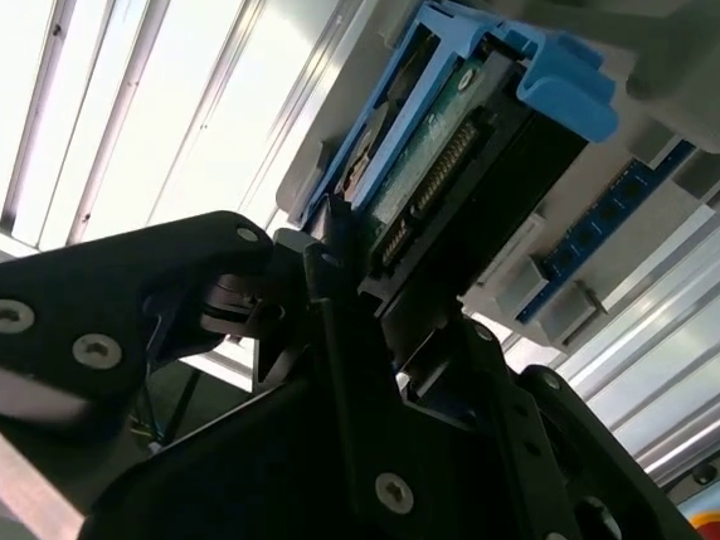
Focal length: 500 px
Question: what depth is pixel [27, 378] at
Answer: About 2.3 inches

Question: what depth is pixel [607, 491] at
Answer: About 3.8 inches

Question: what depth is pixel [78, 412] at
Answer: About 2.4 inches

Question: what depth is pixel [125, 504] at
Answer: About 2.1 inches

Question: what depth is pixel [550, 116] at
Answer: About 3.9 inches

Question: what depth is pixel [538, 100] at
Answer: About 3.8 inches

